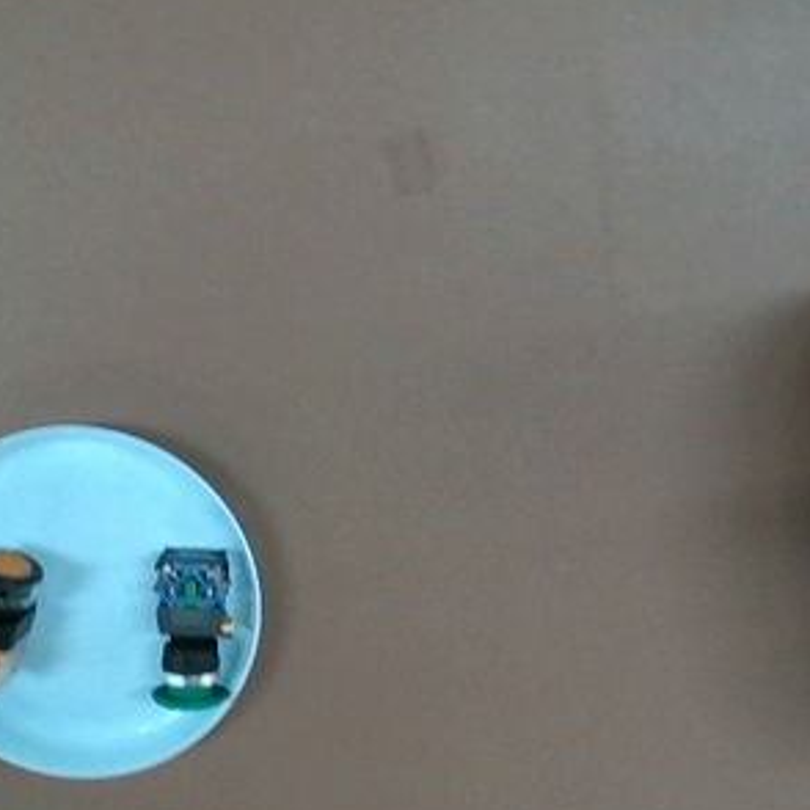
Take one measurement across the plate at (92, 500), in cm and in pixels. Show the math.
Physical span ≈ 18.2 cm
Edge pixels: (78, 428), (78, 778)
Apparent span = 778 − 428 = 350 px
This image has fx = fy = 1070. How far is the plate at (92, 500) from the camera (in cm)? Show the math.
Depth = focal length × physical span / apparent span = 1070 × 18.2 / 350 = 55.6 cm
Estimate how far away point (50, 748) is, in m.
0.56
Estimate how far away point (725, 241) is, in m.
0.53
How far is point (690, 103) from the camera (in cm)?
51.4
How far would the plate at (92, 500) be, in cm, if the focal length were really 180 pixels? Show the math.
Depth = focal length × physical span / apparent span = 180 × 18.2 / 350 = 9.4 cm
